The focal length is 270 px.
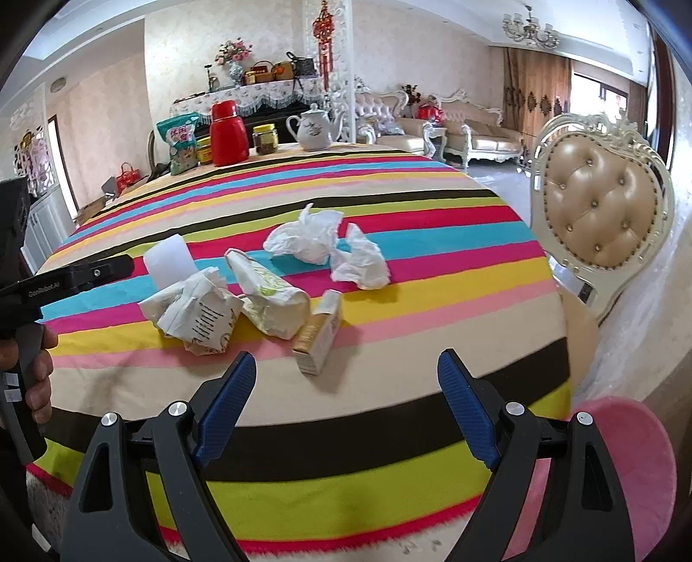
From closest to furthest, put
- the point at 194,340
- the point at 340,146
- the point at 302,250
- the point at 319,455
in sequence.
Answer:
the point at 319,455
the point at 194,340
the point at 302,250
the point at 340,146

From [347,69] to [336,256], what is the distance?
2513 mm

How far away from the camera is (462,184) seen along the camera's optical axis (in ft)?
1.81

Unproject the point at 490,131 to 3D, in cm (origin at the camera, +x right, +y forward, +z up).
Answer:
(255.4, 369.5, 277.6)

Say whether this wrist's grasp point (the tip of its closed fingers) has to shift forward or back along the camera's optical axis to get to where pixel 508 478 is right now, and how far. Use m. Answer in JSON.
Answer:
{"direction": "back", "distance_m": 0.084}

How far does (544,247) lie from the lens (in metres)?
0.74

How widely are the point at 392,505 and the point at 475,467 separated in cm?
6.1

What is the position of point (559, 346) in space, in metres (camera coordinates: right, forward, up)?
(0.212, 0.202, -0.061)

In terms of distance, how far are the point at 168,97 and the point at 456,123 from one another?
373.3cm

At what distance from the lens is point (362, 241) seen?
0.868 ft

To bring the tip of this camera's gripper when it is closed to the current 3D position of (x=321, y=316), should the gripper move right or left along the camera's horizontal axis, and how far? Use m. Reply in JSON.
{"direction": "left", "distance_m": 0.022}

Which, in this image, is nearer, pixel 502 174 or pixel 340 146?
pixel 340 146

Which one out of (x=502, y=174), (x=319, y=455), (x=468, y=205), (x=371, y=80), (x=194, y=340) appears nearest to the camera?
(x=319, y=455)

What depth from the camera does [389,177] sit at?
1.880 feet

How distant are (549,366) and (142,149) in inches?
179.19

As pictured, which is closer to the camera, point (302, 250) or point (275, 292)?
point (275, 292)

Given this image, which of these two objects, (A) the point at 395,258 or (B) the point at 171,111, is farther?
(B) the point at 171,111

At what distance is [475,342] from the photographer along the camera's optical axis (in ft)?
0.71

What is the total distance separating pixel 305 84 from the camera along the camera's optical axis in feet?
7.15

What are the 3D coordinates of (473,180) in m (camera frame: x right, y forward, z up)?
(0.316, 0.583, 0.267)

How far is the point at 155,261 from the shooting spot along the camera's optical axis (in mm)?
235

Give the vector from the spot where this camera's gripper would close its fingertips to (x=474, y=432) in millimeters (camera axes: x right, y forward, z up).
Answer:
(42, -54, -14)

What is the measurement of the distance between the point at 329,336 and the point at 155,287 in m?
0.26

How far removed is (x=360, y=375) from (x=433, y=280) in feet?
0.47

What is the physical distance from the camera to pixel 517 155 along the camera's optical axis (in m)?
3.77

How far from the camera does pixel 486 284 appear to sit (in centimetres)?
27.7

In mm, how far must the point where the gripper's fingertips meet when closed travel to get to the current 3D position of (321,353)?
77
